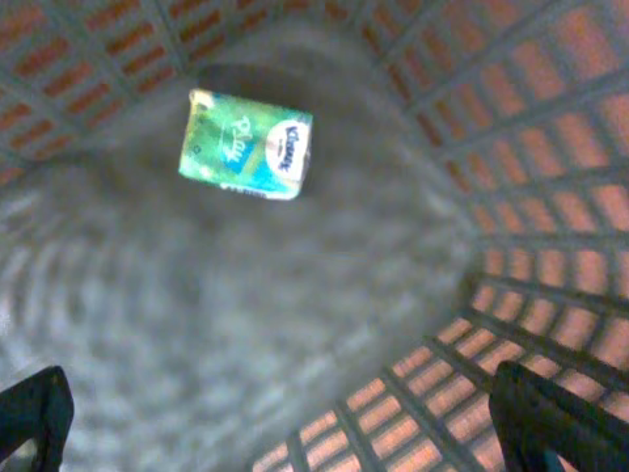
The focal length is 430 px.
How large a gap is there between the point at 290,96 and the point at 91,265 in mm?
174

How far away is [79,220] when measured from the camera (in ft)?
0.88

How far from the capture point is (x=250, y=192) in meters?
0.27

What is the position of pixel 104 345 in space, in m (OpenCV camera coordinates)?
(-0.140, 0.073, 0.272)

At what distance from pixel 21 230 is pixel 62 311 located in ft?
0.20

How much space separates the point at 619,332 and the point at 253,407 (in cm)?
21.0

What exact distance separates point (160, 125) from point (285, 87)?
0.285ft

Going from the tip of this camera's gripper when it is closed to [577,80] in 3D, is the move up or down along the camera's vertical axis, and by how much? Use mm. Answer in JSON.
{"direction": "up", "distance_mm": 91}

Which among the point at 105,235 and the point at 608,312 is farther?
the point at 105,235

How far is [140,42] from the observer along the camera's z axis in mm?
216

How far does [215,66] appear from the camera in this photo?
0.912 feet

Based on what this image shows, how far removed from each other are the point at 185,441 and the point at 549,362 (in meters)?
0.22

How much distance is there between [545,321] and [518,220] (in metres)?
0.05

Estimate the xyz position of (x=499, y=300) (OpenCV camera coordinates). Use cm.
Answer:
(10.4, 3.7, 24.7)

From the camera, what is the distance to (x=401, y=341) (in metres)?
0.29

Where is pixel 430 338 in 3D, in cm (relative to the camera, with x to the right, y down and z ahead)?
(7.2, 6.4, 27.0)

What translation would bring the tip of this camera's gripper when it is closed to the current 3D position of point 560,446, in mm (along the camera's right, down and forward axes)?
(50, 2, -20)

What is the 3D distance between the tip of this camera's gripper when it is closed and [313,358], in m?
0.20

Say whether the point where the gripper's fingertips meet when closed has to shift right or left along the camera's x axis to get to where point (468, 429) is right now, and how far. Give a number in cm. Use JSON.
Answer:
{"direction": "right", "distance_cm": 7.7}

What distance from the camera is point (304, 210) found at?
290 mm

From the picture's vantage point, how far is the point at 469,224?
0.911ft

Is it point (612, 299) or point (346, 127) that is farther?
point (346, 127)

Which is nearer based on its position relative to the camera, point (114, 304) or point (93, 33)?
point (93, 33)

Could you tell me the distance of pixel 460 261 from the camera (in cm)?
28.9

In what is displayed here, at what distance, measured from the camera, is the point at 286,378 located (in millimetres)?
288
